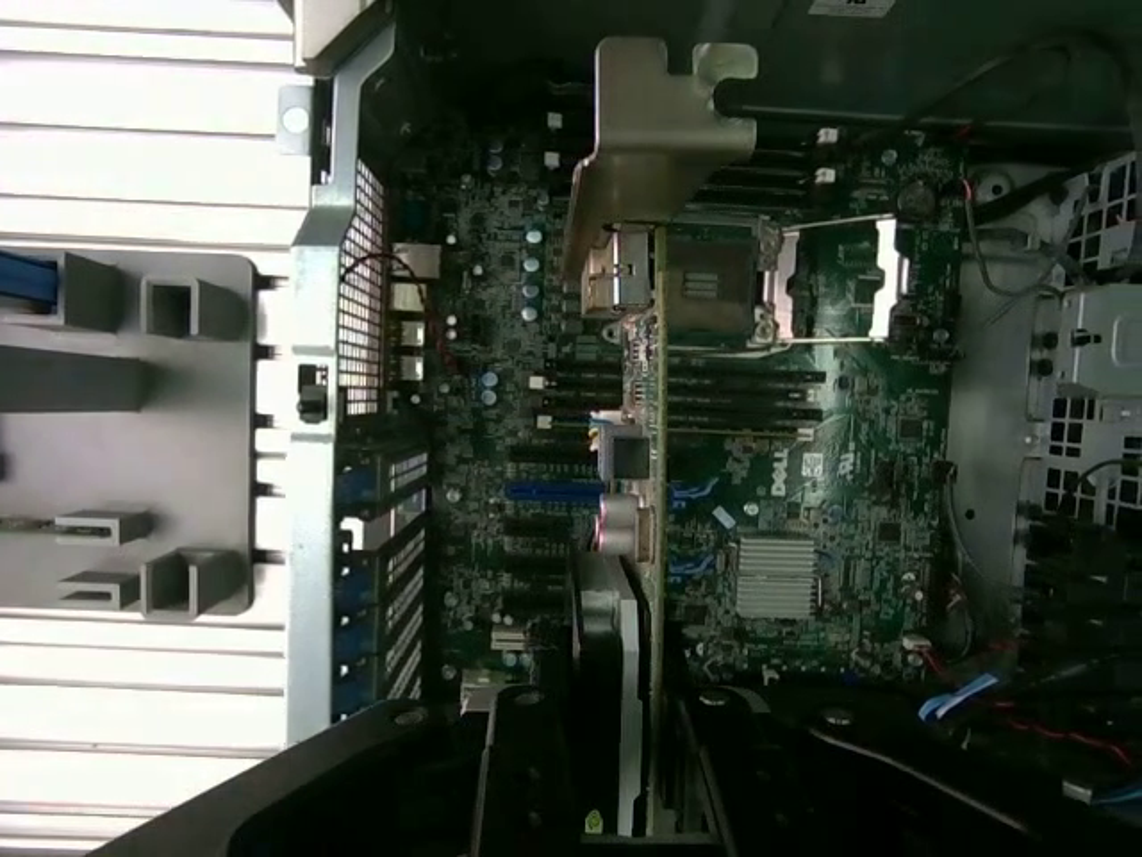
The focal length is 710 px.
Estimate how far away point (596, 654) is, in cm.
12.8
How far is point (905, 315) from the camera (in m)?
0.377
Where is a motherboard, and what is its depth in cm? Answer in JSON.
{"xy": [787, 411], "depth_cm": 38.4}
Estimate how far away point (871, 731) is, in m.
0.098
